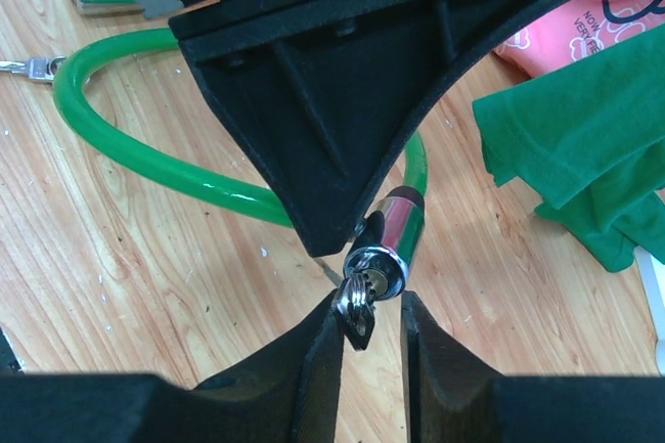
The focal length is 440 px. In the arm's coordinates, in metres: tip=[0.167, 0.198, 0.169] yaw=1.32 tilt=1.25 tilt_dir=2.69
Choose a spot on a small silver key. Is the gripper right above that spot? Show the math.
Small silver key: pixel (39, 69)
Where the gripper would land: (374, 300)
Offset right in the image ≈ -0.137 m
Offset up in the image ≈ 0.140 m
Image right, in the arm's axes = (cos(yaw), sin(yaw)) = (cos(1.32), sin(1.32)) = (0.248, 0.969)
Image up, in the arm's axes = (-sin(yaw), cos(yaw)) = (-0.969, 0.248)
Move = offset right * image right + offset up * image up = -0.137 * (0.248, 0.969) + 0.140 * (-0.969, 0.248) = (-0.170, -0.098) m
Goal = tip + move = (0.167, 0.198) + (-0.170, -0.098) = (-0.003, 0.100) m
Length of the move = sqrt((-0.170)^2 + (-0.098)^2) = 0.196 m
Lined up (within 0.02 m)? 0.196 >= 0.02, so no
